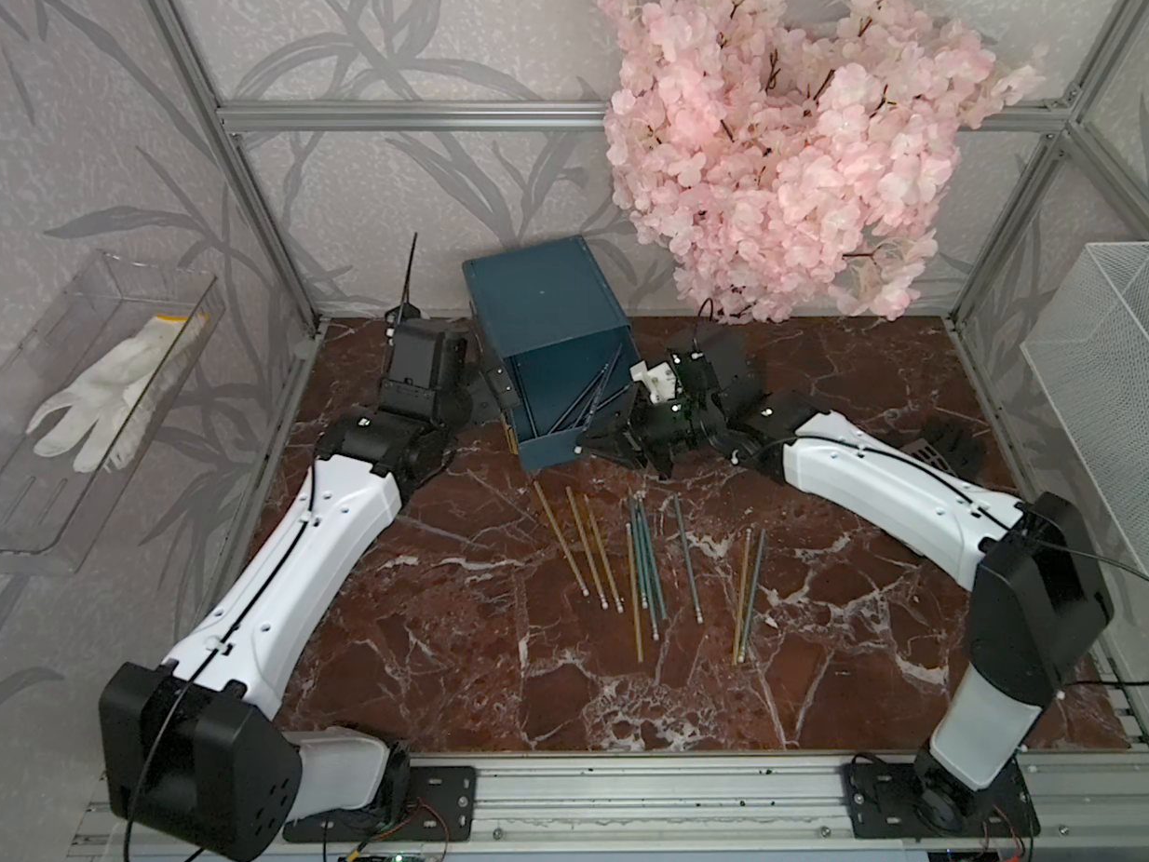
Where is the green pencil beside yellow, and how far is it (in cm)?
(744, 644), 86.0 cm
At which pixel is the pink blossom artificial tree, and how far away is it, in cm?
(777, 173), 63.5 cm
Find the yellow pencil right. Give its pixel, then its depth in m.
(749, 533), 0.960 m
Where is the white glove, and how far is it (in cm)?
(113, 402), 69.0 cm
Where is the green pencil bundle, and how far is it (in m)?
(646, 552), 0.937 m
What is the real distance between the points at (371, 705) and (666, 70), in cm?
78.6
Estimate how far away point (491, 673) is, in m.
0.844
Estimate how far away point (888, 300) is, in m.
0.674
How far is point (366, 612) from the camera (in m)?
0.895
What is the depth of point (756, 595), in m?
0.901
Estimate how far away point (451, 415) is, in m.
0.638
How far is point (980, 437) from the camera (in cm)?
106.7
